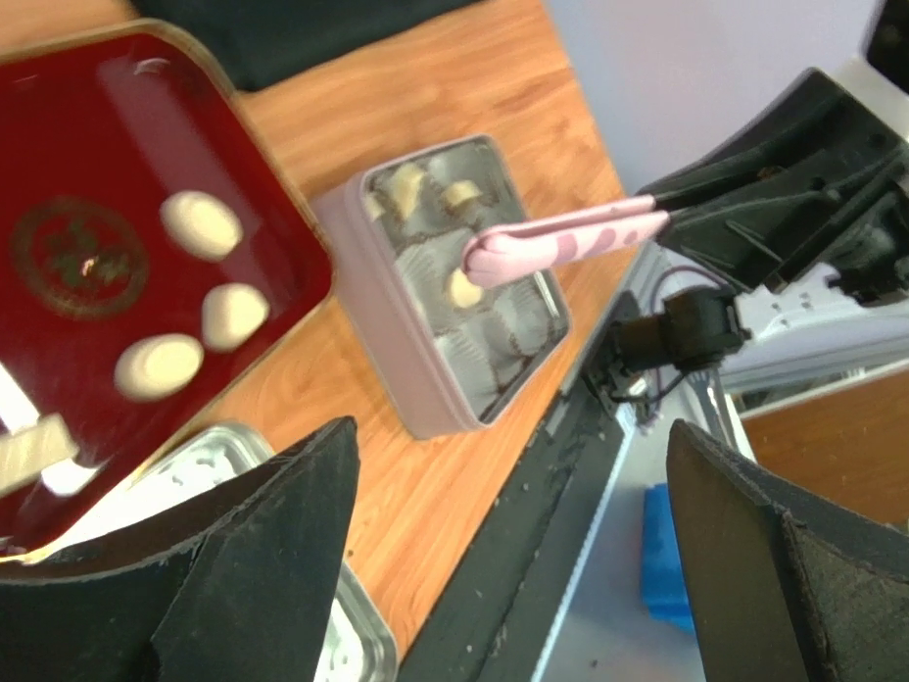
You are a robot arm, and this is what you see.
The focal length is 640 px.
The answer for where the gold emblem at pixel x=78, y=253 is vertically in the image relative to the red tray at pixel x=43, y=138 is down.
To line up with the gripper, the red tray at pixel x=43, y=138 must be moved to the right in this image.
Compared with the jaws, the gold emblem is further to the left in the image.
